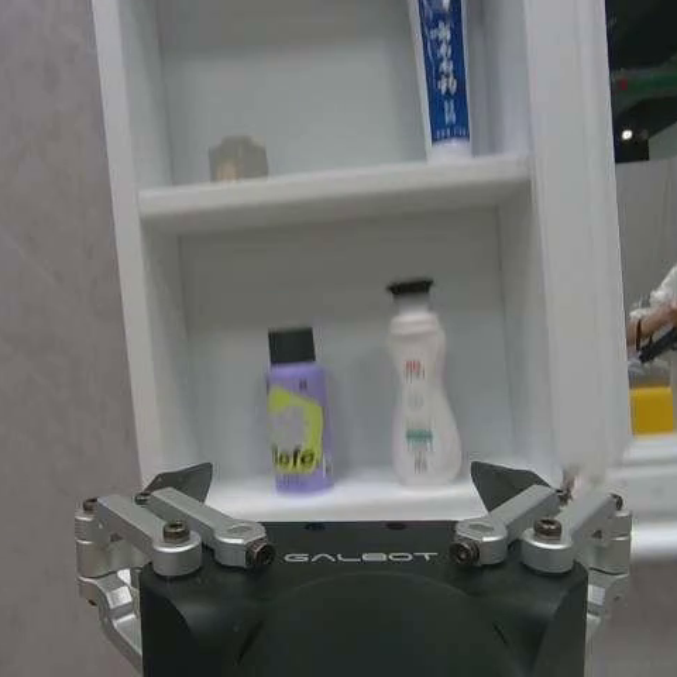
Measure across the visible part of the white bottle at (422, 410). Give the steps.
Actual size ≈ 13.6 cm
Endpoints: (410, 279), (430, 484)
Size in pixels = √((430 - 410)² + (484 - 279)²) = 206 px
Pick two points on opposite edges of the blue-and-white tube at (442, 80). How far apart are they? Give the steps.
Actual size ≈ 3.4 cm
Endpoints: (419, 81), (467, 79)
Size in pixels = √((467 - 419)² + (81 - 79)²) = 48 px
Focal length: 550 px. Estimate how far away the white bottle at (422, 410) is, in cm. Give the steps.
Distance from the camera = focal length × actual size / size in pixels = 550 × 13.6 / 206 = 36.3 cm
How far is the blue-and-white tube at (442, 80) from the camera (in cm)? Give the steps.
Distance from the camera = focal length × actual size / size in pixels = 550 × 3.4 / 48 = 39.0 cm
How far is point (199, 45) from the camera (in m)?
0.439
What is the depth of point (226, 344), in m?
0.430
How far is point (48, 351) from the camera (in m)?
0.441
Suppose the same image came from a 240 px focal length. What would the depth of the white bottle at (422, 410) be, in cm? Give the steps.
Distance from the camera = focal length × actual size / size in pixels = 240 × 13.6 / 206 = 15.8 cm
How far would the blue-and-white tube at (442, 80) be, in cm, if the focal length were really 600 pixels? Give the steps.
Distance from the camera = focal length × actual size / size in pixels = 600 × 3.4 / 48 = 42.5 cm
